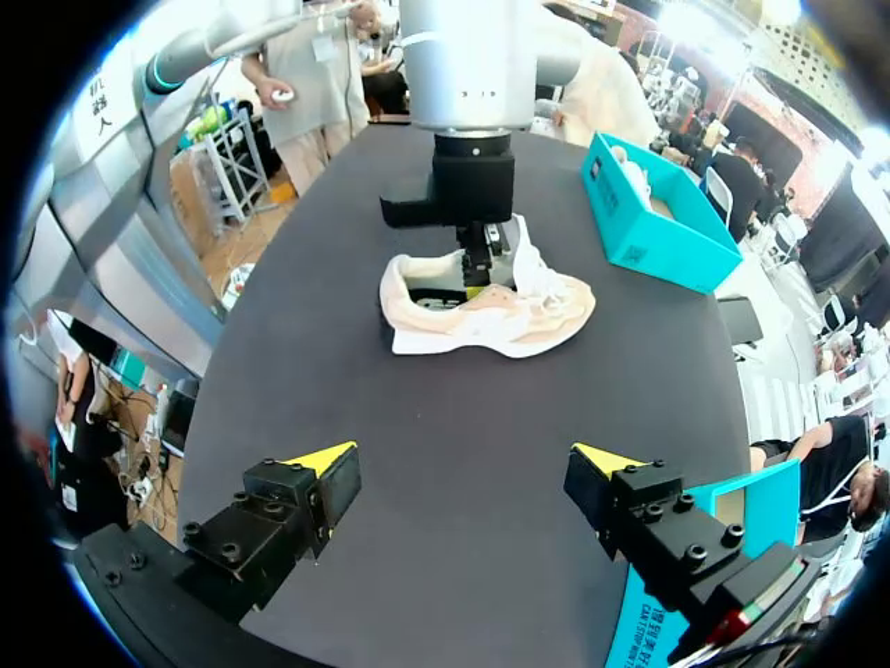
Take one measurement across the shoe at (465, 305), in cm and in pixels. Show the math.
Real span ≈ 21.7 cm
Edges: (394, 331), (558, 273)
Span in the image = √((558 − 394)² + (331 − 273)²) = 174 px
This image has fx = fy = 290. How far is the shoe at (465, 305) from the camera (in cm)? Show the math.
Depth = focal length × real span / span in the image = 290 × 21.7 / 174 = 36.2 cm
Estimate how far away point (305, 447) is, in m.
0.302
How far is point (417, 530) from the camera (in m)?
0.276
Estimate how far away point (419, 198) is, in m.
0.216
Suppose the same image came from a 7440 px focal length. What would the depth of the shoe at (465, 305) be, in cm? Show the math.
Depth = focal length × real span / span in the image = 7440 × 21.7 / 174 = 927.9 cm
